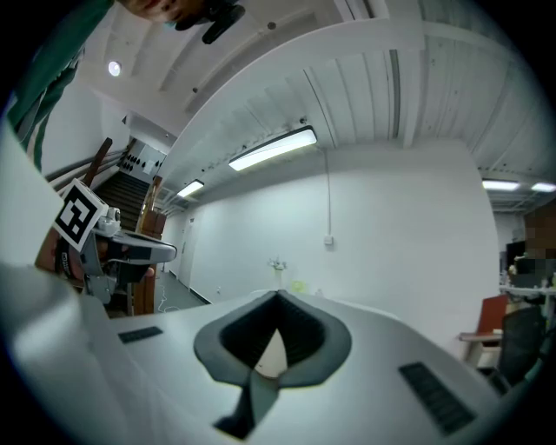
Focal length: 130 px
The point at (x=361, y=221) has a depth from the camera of 1.14 metres.
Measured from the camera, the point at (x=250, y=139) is 1.56 metres away.
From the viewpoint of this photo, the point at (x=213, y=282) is 2.07 metres away.
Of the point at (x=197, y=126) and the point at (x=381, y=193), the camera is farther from the point at (x=197, y=126).
